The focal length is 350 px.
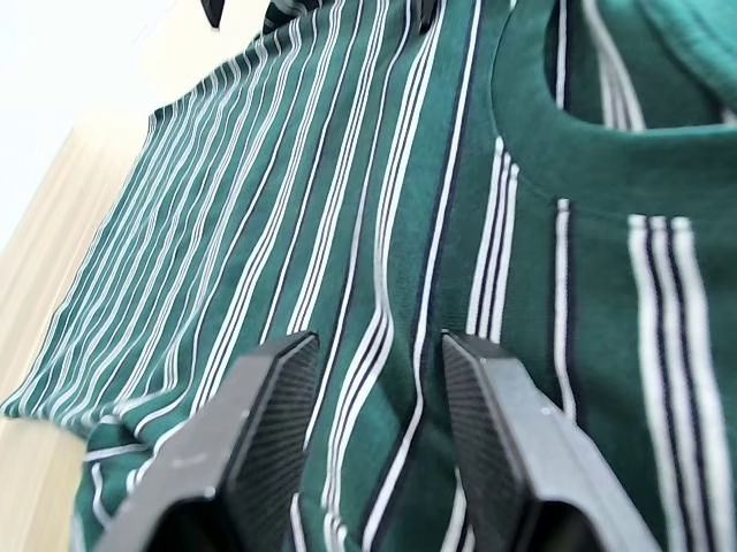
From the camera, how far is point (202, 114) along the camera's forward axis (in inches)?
12.01

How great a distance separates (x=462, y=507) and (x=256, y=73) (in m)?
0.316

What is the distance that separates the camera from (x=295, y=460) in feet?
0.255

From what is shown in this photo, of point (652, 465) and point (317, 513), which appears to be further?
point (317, 513)

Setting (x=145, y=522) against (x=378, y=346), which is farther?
(x=378, y=346)

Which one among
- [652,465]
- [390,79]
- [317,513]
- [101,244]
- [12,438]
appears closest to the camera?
[652,465]

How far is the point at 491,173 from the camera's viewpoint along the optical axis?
0.111m

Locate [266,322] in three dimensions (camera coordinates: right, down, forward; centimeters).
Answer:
(-4.9, 1.0, 15.8)

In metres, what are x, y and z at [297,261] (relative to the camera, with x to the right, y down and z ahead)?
(-0.037, -0.018, 0.165)

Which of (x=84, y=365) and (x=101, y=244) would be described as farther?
(x=101, y=244)

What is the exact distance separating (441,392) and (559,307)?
1.50 inches

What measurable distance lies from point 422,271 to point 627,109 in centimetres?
6.8

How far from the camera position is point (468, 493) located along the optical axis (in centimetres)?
7.5

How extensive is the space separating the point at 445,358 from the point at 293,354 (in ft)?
0.135

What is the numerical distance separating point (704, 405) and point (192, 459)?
0.098 m

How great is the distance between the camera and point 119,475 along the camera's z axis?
15.4cm

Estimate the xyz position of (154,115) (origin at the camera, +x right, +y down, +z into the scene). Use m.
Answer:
(-0.237, -0.199, 0.376)

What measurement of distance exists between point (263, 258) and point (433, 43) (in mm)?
125

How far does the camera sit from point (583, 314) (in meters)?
0.088

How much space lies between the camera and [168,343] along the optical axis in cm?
19.8

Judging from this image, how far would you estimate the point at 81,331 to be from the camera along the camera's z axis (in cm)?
26.8

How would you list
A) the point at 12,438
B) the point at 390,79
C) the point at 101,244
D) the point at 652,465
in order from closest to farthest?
1. the point at 652,465
2. the point at 390,79
3. the point at 12,438
4. the point at 101,244

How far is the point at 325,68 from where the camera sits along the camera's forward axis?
0.698 feet
